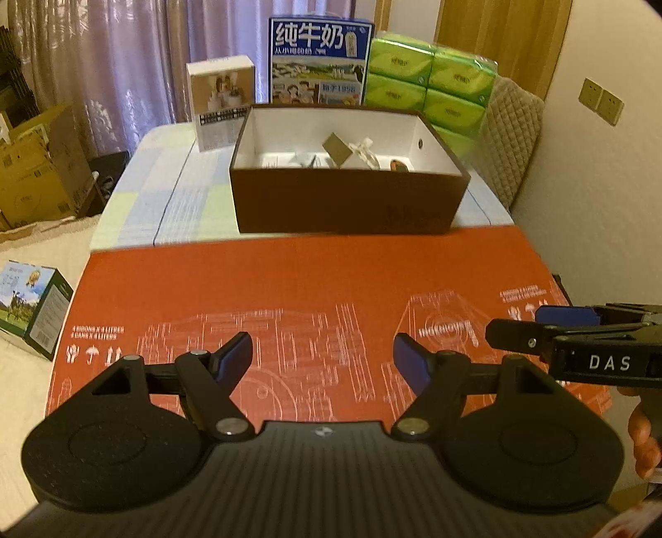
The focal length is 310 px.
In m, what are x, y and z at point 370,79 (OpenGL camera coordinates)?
(0.102, 0.397, -0.578)

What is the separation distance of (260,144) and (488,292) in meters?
0.512

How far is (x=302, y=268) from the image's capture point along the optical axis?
1.409 ft

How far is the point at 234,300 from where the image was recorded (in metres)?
0.386

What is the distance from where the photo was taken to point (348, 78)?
61.6cm

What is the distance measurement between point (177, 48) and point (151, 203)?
1.125 metres

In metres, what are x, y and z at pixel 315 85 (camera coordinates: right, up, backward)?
(-0.018, 0.409, -0.630)

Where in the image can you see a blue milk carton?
(320, 62)

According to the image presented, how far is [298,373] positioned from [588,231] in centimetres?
98.3

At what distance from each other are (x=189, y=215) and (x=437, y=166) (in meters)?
0.443

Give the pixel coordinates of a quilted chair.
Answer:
(513,137)

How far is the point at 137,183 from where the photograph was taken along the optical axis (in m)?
0.531

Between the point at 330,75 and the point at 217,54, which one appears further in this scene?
the point at 217,54

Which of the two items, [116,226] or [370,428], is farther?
[116,226]

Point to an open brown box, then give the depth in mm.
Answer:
(347,203), 430 mm

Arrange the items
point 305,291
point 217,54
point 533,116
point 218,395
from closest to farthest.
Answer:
point 218,395 → point 305,291 → point 533,116 → point 217,54

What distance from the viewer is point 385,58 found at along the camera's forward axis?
530 millimetres

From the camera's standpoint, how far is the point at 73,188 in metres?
0.900

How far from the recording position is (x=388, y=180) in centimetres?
40.2

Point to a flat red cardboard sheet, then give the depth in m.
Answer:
(314,282), 0.416 m

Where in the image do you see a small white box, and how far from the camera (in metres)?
(219, 103), 0.546 metres

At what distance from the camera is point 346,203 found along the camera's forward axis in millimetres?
432

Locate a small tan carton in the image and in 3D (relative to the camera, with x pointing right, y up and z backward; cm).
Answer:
[337, 149], at (2.4, 19.8, -51.4)
